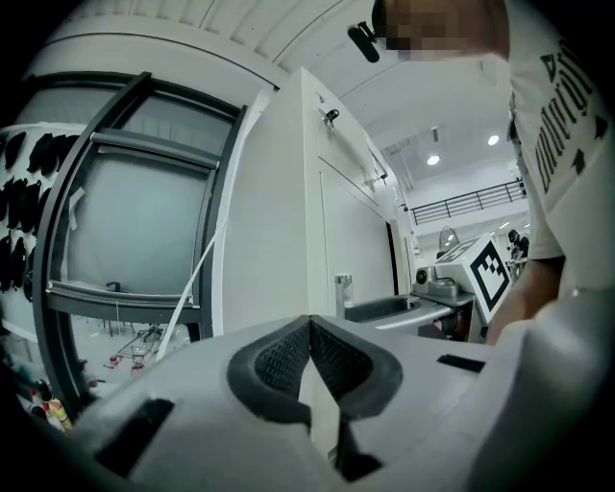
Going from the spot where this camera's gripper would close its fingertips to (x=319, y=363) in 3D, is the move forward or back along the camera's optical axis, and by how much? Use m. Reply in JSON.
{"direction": "back", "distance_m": 0.021}

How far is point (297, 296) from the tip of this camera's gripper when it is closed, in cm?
4.9

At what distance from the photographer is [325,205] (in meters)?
0.192

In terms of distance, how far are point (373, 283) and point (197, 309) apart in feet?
2.458

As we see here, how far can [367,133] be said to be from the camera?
1.381 meters

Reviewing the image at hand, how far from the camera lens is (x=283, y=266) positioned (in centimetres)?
18.1

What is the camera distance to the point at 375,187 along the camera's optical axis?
391mm

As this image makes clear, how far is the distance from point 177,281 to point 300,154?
30.29 inches

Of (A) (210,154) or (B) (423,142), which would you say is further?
(B) (423,142)

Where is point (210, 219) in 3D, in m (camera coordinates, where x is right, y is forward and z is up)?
(-0.503, 0.677, 0.140)

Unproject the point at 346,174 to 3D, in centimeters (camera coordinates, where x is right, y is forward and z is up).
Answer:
(7.9, 26.5, 14.3)

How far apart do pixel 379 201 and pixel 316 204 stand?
11.87 inches

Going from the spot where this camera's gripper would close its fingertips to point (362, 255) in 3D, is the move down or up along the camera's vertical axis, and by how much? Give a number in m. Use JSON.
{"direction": "up", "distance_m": 0.038}

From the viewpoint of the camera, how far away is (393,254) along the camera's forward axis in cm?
37.4

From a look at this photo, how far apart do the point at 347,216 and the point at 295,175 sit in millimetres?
104

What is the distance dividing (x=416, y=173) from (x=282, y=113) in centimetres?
653.8

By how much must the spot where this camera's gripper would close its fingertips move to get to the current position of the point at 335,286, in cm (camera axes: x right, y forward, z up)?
(2.8, 6.4, 0.3)

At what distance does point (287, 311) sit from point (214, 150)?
1228 mm

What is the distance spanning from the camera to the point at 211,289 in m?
0.614

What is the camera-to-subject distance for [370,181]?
1.222ft

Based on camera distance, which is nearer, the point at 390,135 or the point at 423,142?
the point at 390,135

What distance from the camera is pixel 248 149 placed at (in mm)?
455

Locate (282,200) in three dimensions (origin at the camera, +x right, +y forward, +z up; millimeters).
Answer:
(-35, 205, 67)

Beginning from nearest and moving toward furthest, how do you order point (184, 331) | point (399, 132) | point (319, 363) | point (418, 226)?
point (319, 363)
point (184, 331)
point (399, 132)
point (418, 226)

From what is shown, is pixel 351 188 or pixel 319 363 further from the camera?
pixel 351 188

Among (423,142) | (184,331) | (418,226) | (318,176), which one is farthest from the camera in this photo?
(418,226)

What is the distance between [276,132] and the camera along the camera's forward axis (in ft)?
0.919
